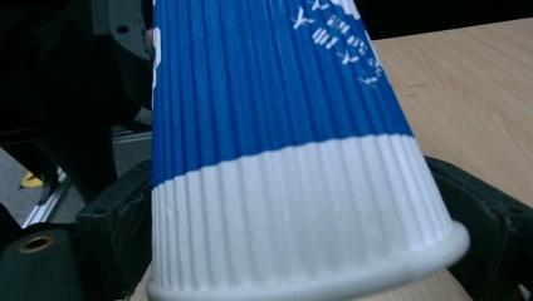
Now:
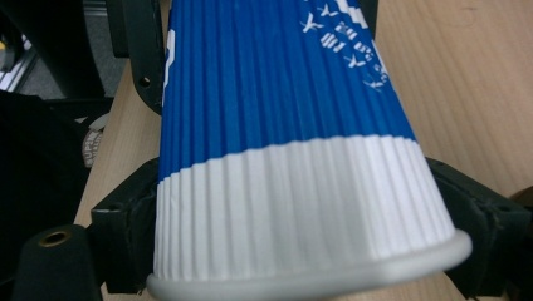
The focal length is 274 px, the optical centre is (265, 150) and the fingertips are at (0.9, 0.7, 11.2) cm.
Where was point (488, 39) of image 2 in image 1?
[431, 116]
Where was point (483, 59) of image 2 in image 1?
[431, 132]
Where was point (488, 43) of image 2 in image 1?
[432, 119]
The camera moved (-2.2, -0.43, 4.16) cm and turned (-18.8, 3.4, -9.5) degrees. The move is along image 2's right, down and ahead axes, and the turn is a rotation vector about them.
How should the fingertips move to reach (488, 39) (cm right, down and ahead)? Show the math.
Same point in image 1: (431, 116)
Lens distortion: small
Corrected for the turn = (431, 116) rotated by (18.8, -3.4, 9.5) degrees = (433, 50)
Disparity in x = 433 − 488 = -55 px
Pixels from centre = 433 − 265 = 168 px
Depth = (focal length × move right − pixels from centre × move ahead) / disparity = (274 × (-2.2) − 168 × 4.16) / (-55) = (-602.8 − 698.88) / (-55) = -1301.68 / (-55) = 23.7 cm
Right of the camera ≈ 19.4 cm
Down from the camera ≈ -9.7 cm
From the fingertips = (right, down, depth) − fingertips = (19.4, -9.7, 23.7) − (0.9, 0.7, 11.2) = (18.5, -10.4, 12.5) cm
Between the fingers? no
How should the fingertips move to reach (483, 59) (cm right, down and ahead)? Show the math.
Same point in image 1: (431, 132)
Lens distortion: small
Corrected for the turn = (431, 132) rotated by (18.8, -3.4, 9.5) degrees = (427, 67)
Disparity in x = 427 − 483 = -56 px
Pixels from centre = 427 − 265 = 162 px
Depth = (focal length × move right − pixels from centre × move ahead) / disparity = (274 × (-2.2) − 162 × 4.16) / (-56) = (-602.8 − 673.92) / (-56) = -1276.72 / (-56) = 22.8 cm
Right of the camera ≈ 18.3 cm
Down from the camera ≈ -7.7 cm
From the fingertips = (right, down, depth) − fingertips = (18.3, -7.7, 22.8) − (0.9, 0.7, 11.2) = (17.4, -8.4, 11.6) cm
Between the fingers? no
